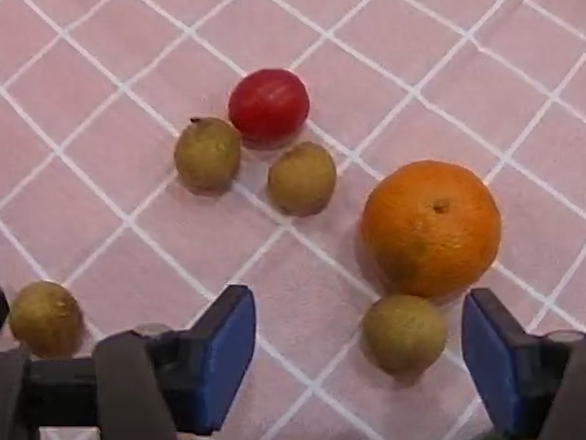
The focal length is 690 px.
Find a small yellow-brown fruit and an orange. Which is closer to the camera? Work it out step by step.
Small yellow-brown fruit: pixel (210, 148), depth ≈ 24.4 cm
Orange: pixel (429, 223), depth ≈ 21.8 cm
Depths: 21.8 < 24.4
Answer: orange
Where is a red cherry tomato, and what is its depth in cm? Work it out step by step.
Pixel: (271, 102)
Edges: (240, 134), (296, 78)
Span in pixels = sqrt((296 - 240)^2 + (134 - 78)^2) = 79 px
Physical span ≈ 3.0 cm
Distance from the camera = focal length * physical span / span in pixels = 690 * 3.0 / 79 = 26.2 cm
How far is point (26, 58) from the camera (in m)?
0.287
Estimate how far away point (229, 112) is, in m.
0.261
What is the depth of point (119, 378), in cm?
8.3
